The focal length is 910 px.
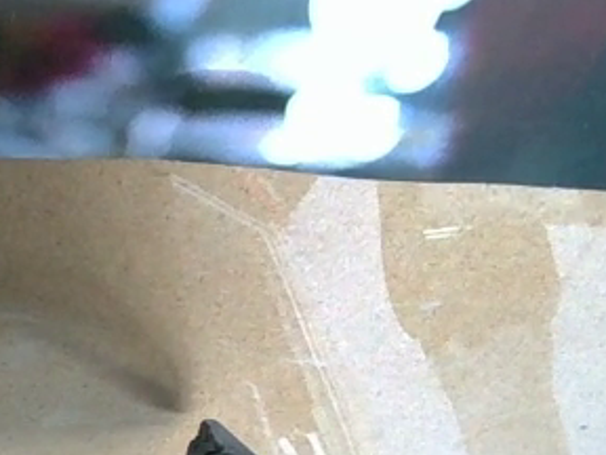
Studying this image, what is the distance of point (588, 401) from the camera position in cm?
19.0

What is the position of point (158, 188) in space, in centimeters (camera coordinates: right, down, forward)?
(-1.8, -0.5, 11.6)

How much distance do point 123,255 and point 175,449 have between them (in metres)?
0.052

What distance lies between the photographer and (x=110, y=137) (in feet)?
0.351

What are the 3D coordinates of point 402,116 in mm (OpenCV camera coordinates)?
(11, -13, 120)

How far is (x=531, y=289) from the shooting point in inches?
6.19

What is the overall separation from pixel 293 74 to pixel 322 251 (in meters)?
0.032

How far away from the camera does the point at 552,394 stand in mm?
184

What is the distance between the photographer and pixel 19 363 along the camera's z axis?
0.130m

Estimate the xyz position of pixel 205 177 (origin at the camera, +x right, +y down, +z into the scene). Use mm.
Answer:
(-13, -6, 117)

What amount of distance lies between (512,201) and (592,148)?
1.2 centimetres

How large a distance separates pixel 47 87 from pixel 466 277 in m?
0.076

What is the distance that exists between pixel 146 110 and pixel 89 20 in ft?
0.045

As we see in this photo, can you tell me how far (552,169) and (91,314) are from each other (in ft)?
0.218

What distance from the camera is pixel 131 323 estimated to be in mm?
132

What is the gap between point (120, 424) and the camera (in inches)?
5.88

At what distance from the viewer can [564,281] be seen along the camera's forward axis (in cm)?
15.8

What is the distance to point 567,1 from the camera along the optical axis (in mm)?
117
